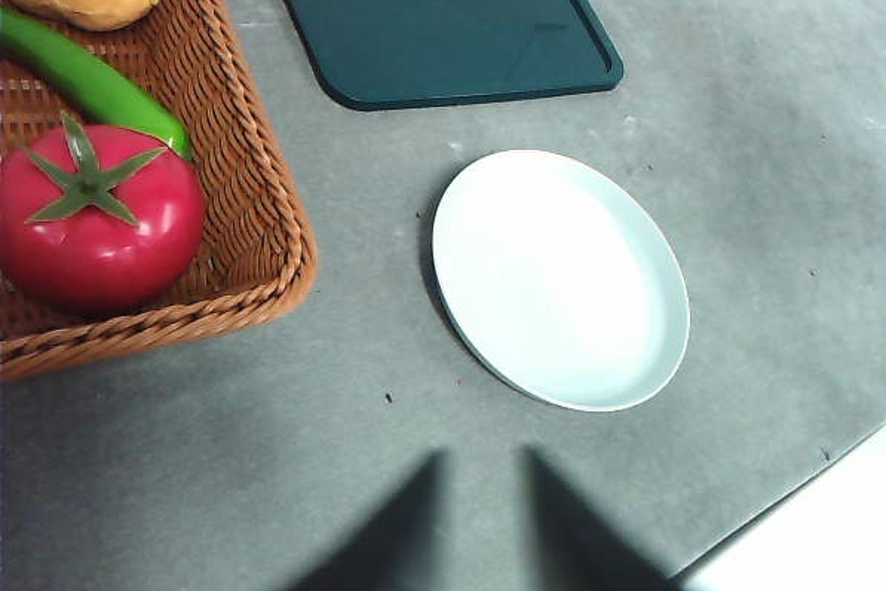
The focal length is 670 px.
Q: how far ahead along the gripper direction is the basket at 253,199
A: 215mm
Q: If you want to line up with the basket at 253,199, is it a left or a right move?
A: left
